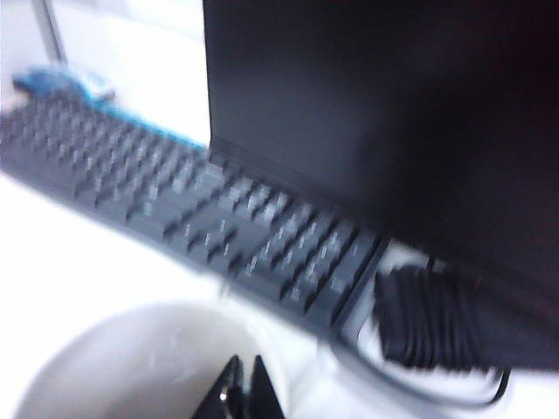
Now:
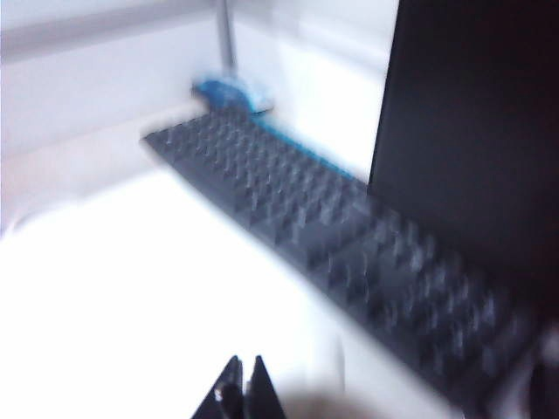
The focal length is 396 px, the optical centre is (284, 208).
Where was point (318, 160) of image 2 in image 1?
[165, 136]
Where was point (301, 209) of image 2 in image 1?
[152, 182]
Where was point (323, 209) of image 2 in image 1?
[175, 179]
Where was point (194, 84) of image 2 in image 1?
[15, 78]
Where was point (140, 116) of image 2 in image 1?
out of view
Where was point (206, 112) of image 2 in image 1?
[31, 102]
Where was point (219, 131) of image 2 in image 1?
[48, 118]
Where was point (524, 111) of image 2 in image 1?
[317, 36]
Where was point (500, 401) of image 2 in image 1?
[351, 310]
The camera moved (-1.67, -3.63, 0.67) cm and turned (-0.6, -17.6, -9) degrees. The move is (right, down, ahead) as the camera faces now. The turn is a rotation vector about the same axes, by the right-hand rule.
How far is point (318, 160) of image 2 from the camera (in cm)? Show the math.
Same point in image 1: (165, 136)
Lens distortion: small
With the camera's turn undone = (165, 136) rotated by (0.6, 17.6, 9) degrees = (302, 127)
Shift in y = 127 - 160 = -33 px
Pixels from centre = 127 - 208 = -81 px
Depth = (focal length · move down - pixels from centre · move ahead) / shift = (396 · (-3.63) - (-81) · 0.67) / (-33) = (-1437.48 - (-54.27)) / (-33) = -1383.21 / (-33) = 41.9 cm
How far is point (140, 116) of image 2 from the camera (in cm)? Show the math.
Same point in image 1: out of view, so can't triangulate
Depth by eye ≈ 63.8 cm
